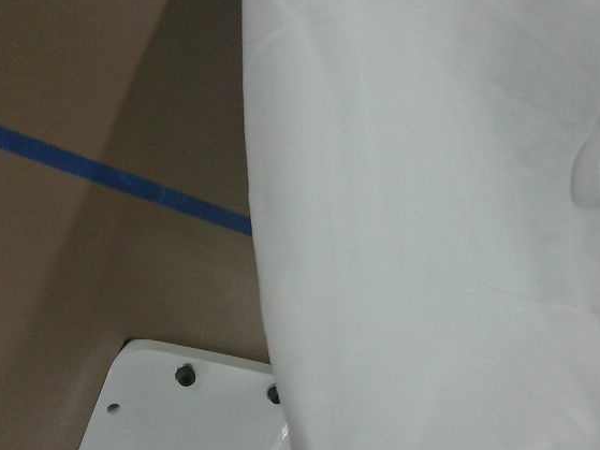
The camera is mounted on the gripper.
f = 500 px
Query: camera to the surface at (273, 430) distance pls
(Unit: cm)
Result: 31.7 cm
Query: Can you tell me whether the surface at (349, 113) or the surface at (218, 317) is closer to the camera?
Result: The surface at (349, 113)
Query: For my depth test, please say which of the surface at (191, 382) and the surface at (31, 140) is the farther object.
Result: The surface at (191, 382)
Query: What is the distance between the camera and the surface at (286, 92)? (Unit: cm)
Result: 19.0 cm
Query: What distance is there between the surface at (218, 317) and the surface at (191, 382)? (Unit: cm)
Result: 4.2 cm
